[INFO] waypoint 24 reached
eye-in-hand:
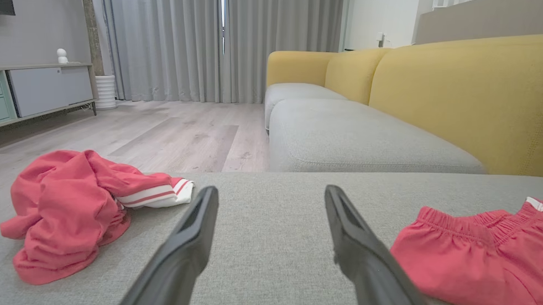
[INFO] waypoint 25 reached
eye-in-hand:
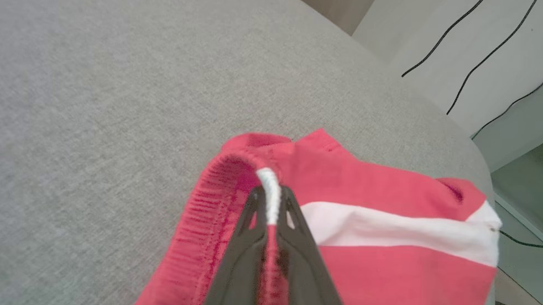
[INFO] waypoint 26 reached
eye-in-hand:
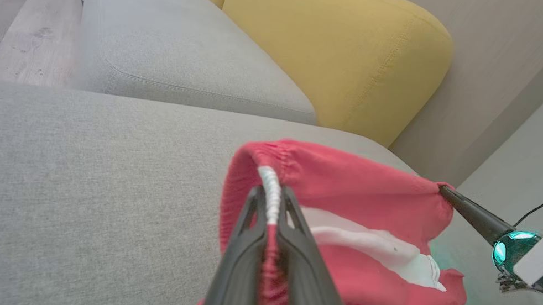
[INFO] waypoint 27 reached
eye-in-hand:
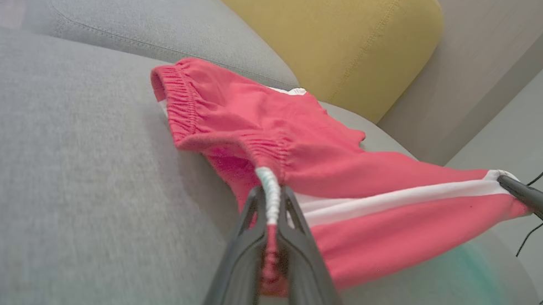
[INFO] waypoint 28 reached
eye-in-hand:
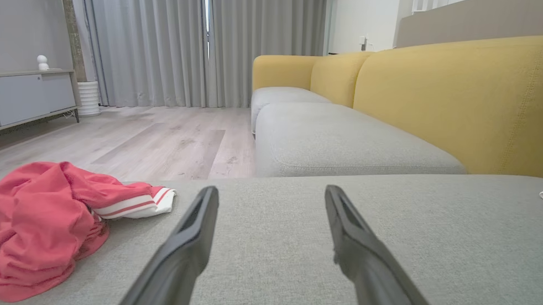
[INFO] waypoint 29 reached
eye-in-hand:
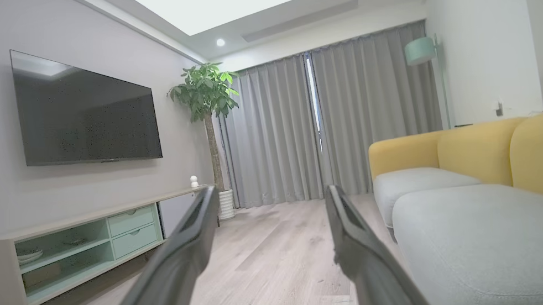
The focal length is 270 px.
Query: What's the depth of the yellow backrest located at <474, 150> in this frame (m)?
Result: 1.76
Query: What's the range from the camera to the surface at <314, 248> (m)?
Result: 1.83
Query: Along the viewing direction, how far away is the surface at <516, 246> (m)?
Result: 0.61
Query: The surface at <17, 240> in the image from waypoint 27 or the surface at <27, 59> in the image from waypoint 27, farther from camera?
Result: surface at <27, 59> in the image from waypoint 27
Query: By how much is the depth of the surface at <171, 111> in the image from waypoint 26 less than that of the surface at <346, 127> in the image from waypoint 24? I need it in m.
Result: 0.52
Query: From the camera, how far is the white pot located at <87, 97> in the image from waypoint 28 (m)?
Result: 2.85
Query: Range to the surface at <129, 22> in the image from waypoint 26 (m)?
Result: 0.63
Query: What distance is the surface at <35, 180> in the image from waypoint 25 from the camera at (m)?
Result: 0.12
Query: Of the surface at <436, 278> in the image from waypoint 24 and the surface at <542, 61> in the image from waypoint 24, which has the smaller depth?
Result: surface at <436, 278> in the image from waypoint 24
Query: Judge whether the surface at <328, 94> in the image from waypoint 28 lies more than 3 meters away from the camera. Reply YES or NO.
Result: NO
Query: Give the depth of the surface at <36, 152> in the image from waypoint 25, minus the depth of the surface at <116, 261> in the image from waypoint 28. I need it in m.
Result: -0.14
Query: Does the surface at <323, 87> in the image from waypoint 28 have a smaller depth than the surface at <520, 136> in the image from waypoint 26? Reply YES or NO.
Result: NO
